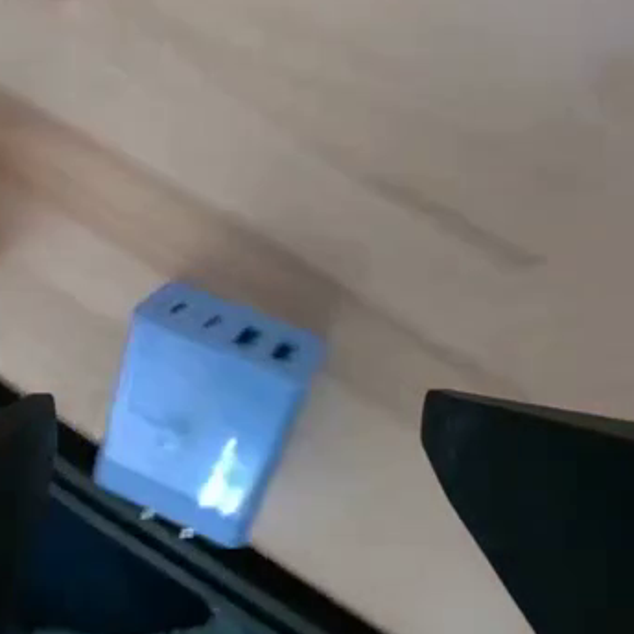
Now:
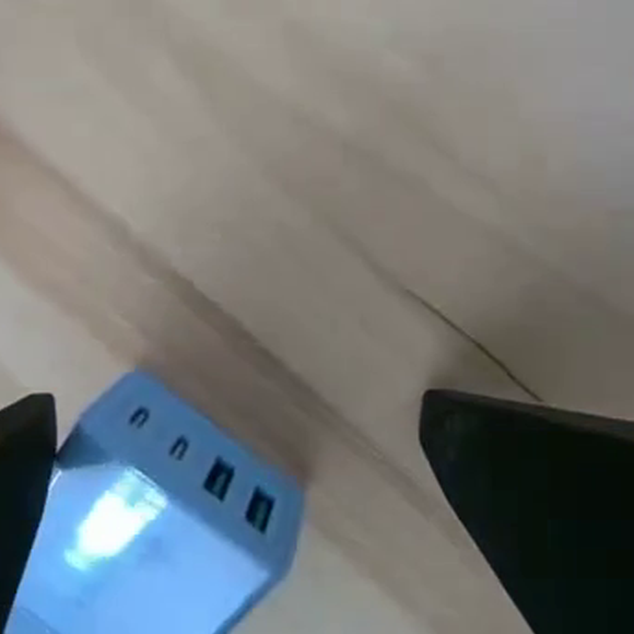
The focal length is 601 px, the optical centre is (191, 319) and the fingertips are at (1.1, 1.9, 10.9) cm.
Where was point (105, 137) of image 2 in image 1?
[144, 117]
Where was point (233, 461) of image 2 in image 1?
[261, 326]
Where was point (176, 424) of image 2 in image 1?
[210, 309]
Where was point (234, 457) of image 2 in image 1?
[262, 324]
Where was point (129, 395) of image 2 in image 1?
[170, 296]
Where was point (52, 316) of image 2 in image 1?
[122, 259]
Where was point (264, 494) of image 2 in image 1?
[288, 346]
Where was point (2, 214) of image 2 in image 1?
[73, 189]
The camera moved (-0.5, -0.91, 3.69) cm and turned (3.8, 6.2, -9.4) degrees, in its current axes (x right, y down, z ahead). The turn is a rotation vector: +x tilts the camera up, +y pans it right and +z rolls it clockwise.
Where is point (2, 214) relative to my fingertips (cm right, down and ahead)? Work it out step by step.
In image 1: (73, 189)
Lens distortion: small
Corrected for the turn = (73, 189) rotated by (-3.8, -6.2, 9.4) degrees = (26, 204)
Shift in x = 26 - 2 = 24 px
Pixels from centre = 26 - 191 = -165 px
Depth = (focal length * move right - pixels from centre * move ahead) / shift = (601 * (-0.5) - (-165) * 3.69) / 24 = (-300.5 - (-608.85)) / 24 = 308.35 / 24 = 12.8 cm
Right of the camera = (x - centre x) * depth / focal length = (2 - 191) * 12.8 / 601 = -4.0 cm
Down from the camera = (y - centre y) * depth / focal length = (214 - 319) * 12.8 / 601 = -2.2 cm
Offset = (right, down, depth) - fingertips = (-4.0, -2.2, 12.8) - (1.1, 1.9, 10.9) = (-5.1, -4.1, 1.9) cm
Between the fingers? no
